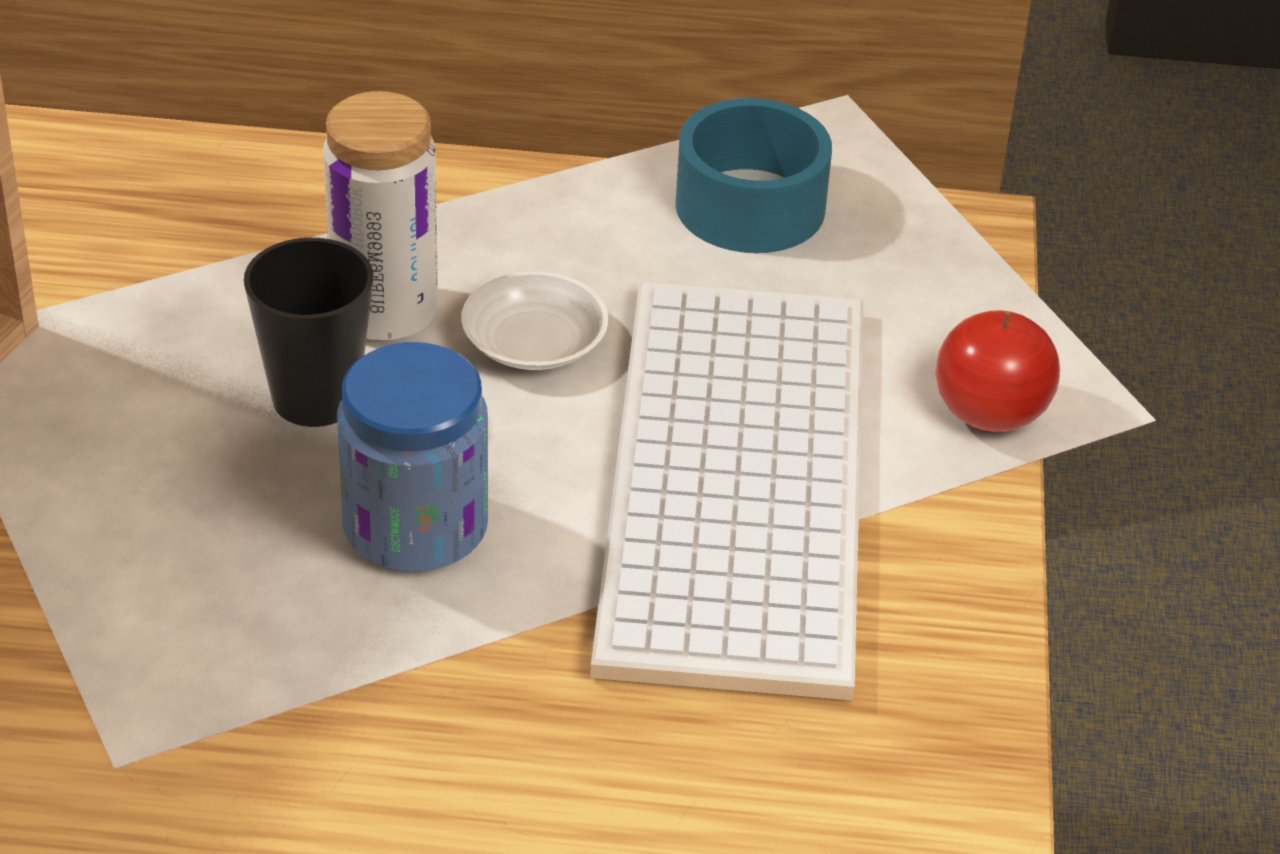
How much farther point 467,135 is than the jar located at 386,204 from the camera: 2 ft.
From where the picture was taken, the bowl located at 534,319 is about 5 ft away.
The distance between the camera and the keyboard located at 736,495 comes out to 4 ft.
